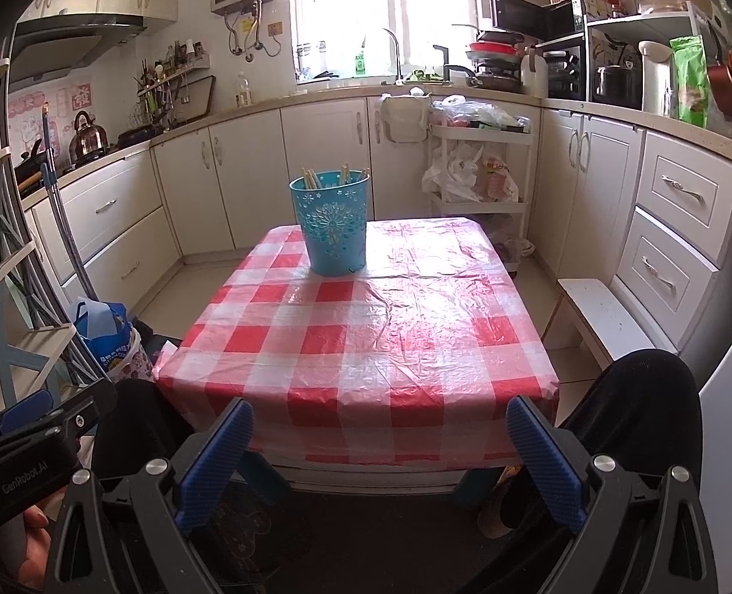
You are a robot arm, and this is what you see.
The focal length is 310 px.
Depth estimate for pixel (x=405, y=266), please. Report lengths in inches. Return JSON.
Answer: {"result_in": 21.5}
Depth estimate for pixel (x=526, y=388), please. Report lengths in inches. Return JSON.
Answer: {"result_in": 11.7}
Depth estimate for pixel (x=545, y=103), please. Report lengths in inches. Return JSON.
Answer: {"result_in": 38.2}
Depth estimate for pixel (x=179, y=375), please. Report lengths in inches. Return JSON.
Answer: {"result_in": 13.7}
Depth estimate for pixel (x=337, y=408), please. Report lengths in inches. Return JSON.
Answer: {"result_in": 12.3}
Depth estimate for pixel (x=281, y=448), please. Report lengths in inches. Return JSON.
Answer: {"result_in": 14.0}
